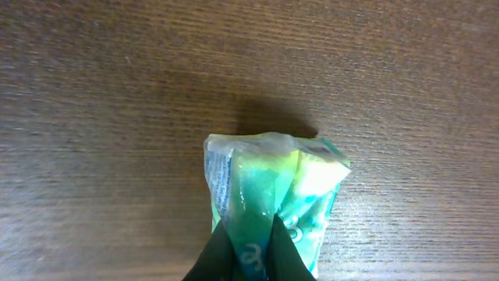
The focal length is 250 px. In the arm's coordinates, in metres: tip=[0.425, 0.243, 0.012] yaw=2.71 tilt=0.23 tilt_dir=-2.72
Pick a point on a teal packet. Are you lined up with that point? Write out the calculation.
Teal packet: pixel (274, 172)
Where the gripper would land: (246, 232)
Gap right in the picture: about 0.006 m
Gap up in the picture: about 0.029 m
Picture right, in the arm's axes = (cos(yaw), sin(yaw)) = (cos(2.71), sin(2.71)) = (-0.908, 0.418)
Picture up, in the arm's axes = (-sin(yaw), cos(yaw)) = (-0.418, -0.908)
Move = gap right * picture right + gap up * picture up = 0.006 * (-0.908, 0.418) + 0.029 * (-0.418, -0.908) = (-0.018, -0.024) m
New position = tip + move = (0.425, 0.243) + (-0.018, -0.024) = (0.407, 0.219) m
Length of the move = sqrt((-0.018)^2 + (-0.024)^2) = 0.030 m
Lined up (within 0.02 m)? 0.030 >= 0.02, so no
